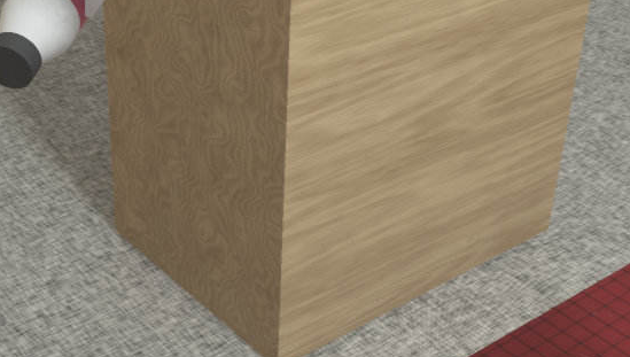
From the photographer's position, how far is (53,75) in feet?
8.589

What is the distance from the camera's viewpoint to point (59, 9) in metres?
0.652

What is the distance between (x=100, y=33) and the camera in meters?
2.814

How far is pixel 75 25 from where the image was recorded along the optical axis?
2.181 ft

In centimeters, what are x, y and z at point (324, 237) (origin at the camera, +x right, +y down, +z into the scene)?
(1.4, 8.8, 173.3)

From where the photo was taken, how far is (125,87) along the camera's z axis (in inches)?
74.66

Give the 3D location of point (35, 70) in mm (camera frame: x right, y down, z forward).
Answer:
(-155, -60, 639)

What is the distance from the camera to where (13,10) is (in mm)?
646

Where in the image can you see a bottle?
[40,13]

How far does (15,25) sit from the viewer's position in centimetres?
64.0

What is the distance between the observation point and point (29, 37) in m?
0.639
